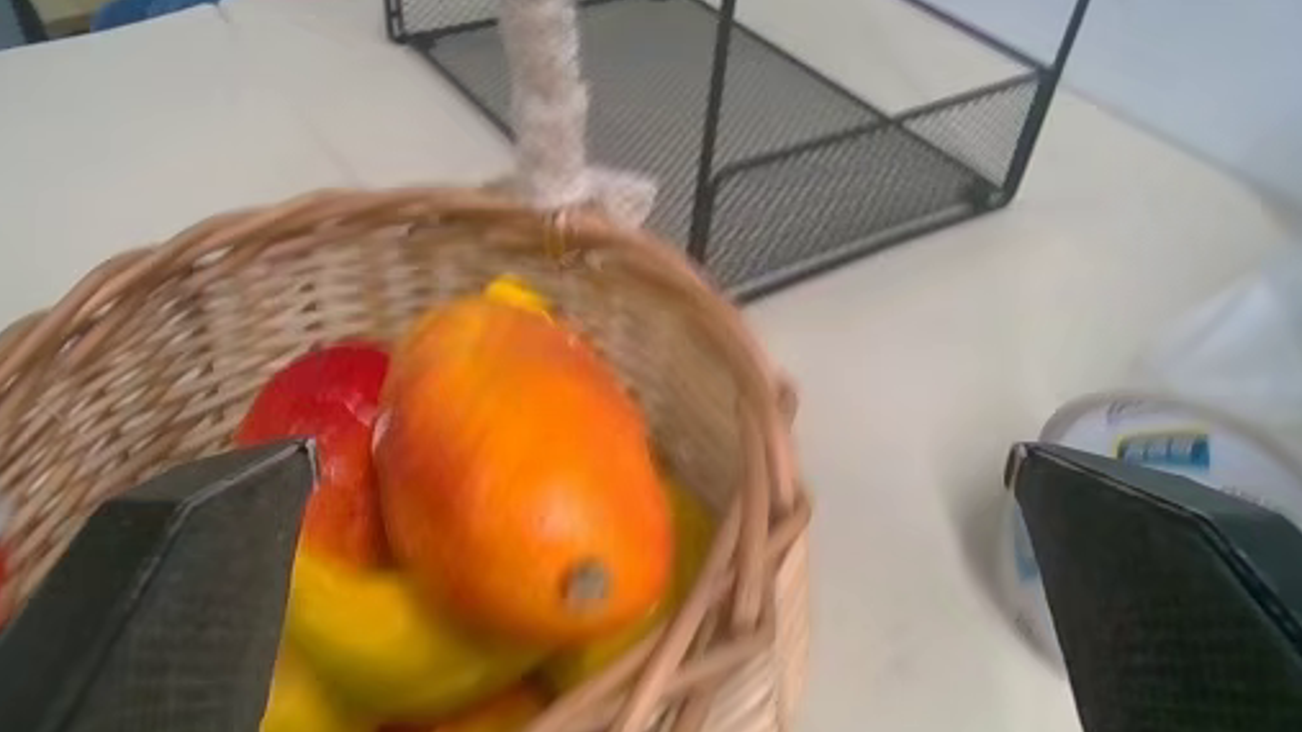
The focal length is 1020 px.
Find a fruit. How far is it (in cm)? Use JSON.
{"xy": [520, 489], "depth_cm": 18.4}
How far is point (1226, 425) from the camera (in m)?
0.340
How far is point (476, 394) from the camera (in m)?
0.201
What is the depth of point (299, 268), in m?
0.284
